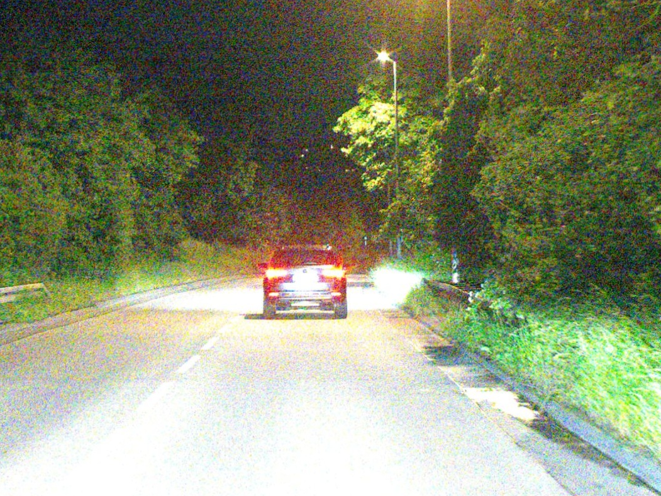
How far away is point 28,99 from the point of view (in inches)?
2278

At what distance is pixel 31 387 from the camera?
23.8 meters

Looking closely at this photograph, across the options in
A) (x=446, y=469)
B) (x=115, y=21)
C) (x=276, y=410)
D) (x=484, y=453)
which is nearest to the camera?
(x=446, y=469)

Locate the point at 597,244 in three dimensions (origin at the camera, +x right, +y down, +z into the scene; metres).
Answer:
(2.28, -0.03, 18.41)

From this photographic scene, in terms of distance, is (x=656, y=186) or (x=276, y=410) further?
(x=276, y=410)

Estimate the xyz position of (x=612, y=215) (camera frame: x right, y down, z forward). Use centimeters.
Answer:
(245, -28, 1879)

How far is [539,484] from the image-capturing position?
14175 millimetres

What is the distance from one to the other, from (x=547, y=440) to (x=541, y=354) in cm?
438

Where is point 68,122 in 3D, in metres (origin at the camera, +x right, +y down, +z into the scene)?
(-7.00, -3.34, 57.74)

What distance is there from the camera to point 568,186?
1917 cm

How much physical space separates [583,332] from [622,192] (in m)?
1.26

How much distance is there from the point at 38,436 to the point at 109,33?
51.0 m

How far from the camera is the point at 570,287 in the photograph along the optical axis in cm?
1818

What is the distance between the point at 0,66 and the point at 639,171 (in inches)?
1593

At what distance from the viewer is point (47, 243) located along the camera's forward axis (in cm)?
4327

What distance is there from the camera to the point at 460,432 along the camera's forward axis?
18.4m

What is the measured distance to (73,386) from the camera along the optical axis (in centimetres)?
2396

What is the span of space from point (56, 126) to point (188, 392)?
118ft

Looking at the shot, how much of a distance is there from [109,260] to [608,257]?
133ft

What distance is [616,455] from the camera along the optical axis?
15.8m

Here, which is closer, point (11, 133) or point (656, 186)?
point (656, 186)

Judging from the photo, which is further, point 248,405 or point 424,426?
point 248,405

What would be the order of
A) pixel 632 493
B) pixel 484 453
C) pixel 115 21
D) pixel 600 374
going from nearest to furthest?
1. pixel 632 493
2. pixel 484 453
3. pixel 600 374
4. pixel 115 21
